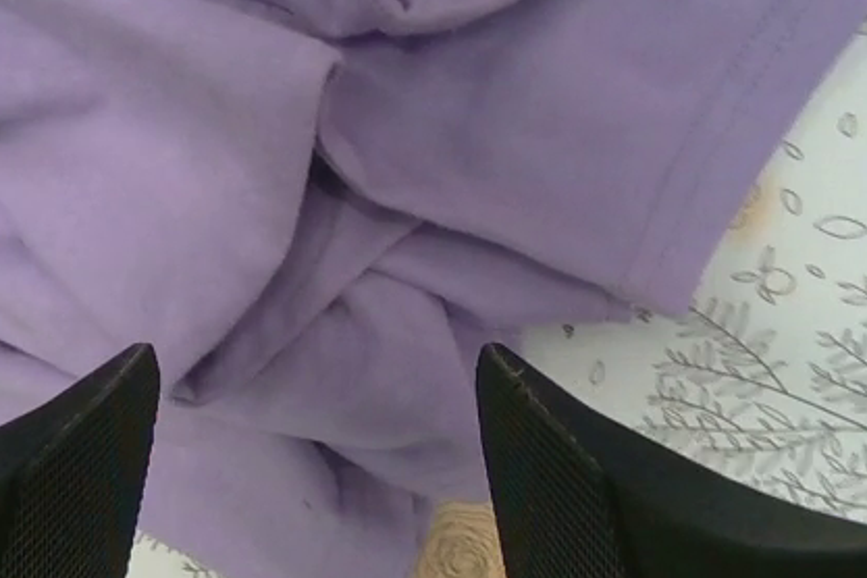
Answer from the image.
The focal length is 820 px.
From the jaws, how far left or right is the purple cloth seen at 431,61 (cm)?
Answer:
Approximately 2.8 cm to the right.
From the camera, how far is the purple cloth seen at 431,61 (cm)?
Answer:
I'd say 20.0 cm.
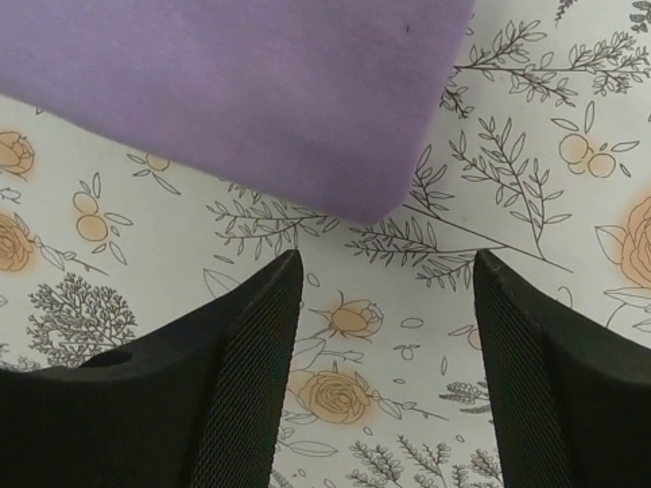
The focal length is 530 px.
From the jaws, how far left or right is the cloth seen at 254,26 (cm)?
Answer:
Approximately 4.2 cm to the left.
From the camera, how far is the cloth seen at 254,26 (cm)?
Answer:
I'd say 16.4 cm.
